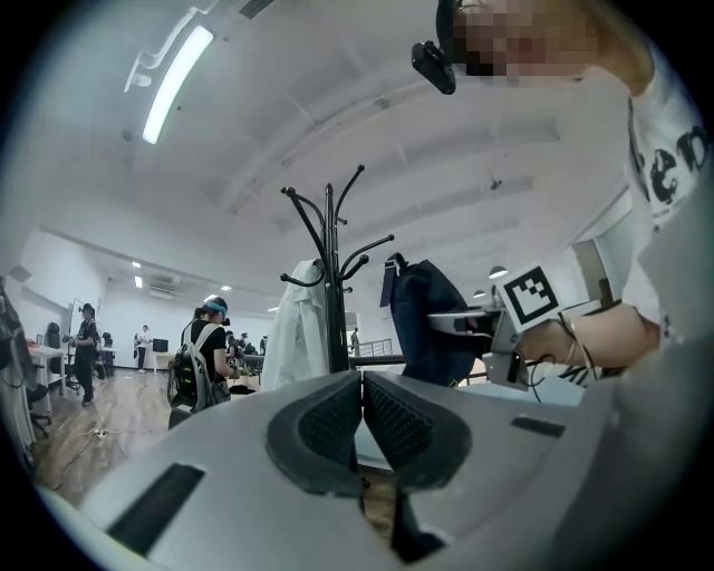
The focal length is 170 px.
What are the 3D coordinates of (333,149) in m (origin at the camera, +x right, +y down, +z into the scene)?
(-0.372, -1.911, 1.949)

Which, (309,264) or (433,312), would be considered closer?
(433,312)

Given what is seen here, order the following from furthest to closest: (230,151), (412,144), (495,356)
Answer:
1. (412,144)
2. (230,151)
3. (495,356)

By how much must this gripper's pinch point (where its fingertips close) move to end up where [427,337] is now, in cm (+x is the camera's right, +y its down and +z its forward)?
(10.2, 2.8, 14.5)

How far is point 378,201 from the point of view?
3.113m

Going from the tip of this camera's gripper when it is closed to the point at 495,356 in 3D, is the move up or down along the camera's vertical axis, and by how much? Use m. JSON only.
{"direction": "down", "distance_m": 0.042}

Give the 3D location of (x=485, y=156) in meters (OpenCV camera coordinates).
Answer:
(2.102, -2.180, 1.990)

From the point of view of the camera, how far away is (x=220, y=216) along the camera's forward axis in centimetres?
238.9

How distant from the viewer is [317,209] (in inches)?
19.86

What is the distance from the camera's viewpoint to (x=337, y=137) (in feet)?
5.375

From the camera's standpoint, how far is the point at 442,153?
2048 mm

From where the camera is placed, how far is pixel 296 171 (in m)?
2.181

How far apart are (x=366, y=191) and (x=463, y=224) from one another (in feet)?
9.100

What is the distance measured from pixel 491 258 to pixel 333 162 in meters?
5.987

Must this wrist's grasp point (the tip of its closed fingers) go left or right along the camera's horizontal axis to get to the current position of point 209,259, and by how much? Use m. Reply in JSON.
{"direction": "left", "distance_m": 2.523}

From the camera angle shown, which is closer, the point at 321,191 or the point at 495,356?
the point at 495,356

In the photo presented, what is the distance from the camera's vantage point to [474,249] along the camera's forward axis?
15.585 feet

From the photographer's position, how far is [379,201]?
3116mm

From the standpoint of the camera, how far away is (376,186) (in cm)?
268.7

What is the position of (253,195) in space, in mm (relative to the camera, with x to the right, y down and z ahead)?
(-1715, -1482, 2268)

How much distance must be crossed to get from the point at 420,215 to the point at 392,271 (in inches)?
152.17

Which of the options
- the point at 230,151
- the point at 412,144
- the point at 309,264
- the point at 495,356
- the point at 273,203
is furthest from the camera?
the point at 273,203

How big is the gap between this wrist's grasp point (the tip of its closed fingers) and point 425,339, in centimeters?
17.5

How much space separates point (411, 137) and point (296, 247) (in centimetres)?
338.5

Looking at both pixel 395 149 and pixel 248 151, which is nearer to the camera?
pixel 248 151

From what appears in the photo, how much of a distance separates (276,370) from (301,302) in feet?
0.736

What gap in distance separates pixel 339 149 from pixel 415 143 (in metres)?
1.093
